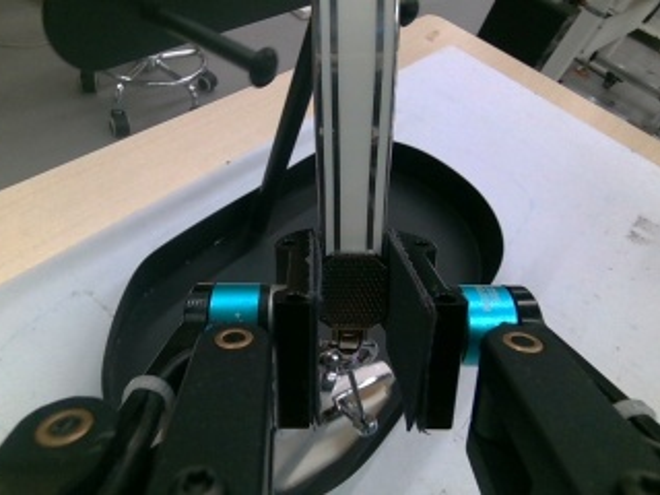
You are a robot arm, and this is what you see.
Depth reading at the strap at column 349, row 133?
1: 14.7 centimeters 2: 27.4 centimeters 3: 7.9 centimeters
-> 3
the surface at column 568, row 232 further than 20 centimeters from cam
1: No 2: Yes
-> 2
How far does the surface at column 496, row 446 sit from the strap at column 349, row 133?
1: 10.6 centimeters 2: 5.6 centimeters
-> 2
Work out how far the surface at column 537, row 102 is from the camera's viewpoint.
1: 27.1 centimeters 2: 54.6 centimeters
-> 2
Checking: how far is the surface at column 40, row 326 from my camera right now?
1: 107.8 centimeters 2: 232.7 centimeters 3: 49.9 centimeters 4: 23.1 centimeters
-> 4
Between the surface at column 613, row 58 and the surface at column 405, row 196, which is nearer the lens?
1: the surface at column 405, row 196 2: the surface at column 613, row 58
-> 1
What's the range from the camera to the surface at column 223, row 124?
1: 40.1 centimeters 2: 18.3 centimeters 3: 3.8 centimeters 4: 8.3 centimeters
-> 1
